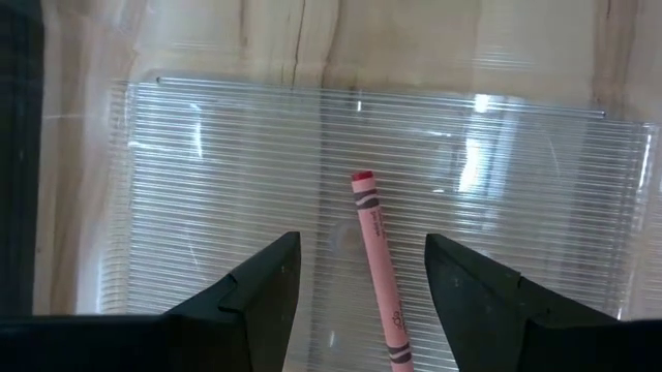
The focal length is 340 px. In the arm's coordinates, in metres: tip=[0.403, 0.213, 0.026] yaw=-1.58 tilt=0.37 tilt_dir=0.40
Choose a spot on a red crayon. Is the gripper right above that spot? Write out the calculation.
Red crayon: pixel (364, 186)
Spot straight below the gripper: (367, 238)
Error right in the image ≈ -0.001 m
Error up in the image ≈ 0.020 m
Image right, in the arm's axes = (cos(yaw), sin(yaw)) = (cos(-1.58), sin(-1.58)) = (-0.009, -1.000)
Image up, in the arm's axes = (-sin(yaw), cos(yaw)) = (1.000, -0.009)
Move = error right × image right + error up × image up = -0.001 × (-0.009, -1.000) + 0.020 × (1.000, -0.009) = (0.020, 0.001) m
Target = tip + move = (0.403, 0.213) + (0.020, 0.001) = (0.423, 0.214) m
Distance to move = √(0.020² + 0.001²) = 0.02002 m
Lined up (within 0.02 m)? 0.02002 ≥ 0.02, so no
